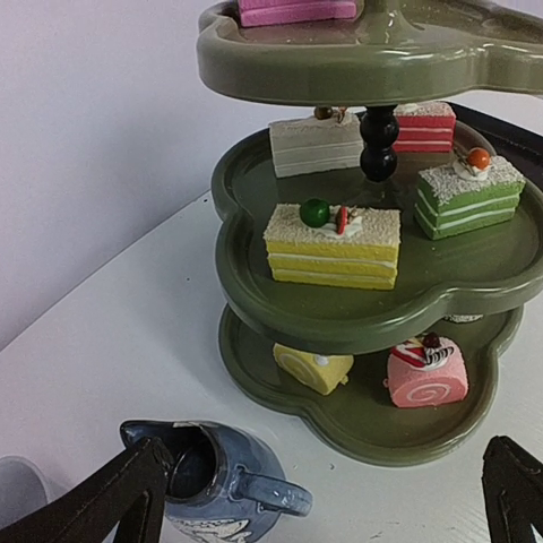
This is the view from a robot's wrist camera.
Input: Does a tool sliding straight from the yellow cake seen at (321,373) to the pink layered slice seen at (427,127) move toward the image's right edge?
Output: Yes.
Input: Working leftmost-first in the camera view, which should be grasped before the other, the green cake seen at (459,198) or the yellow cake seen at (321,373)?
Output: The yellow cake.
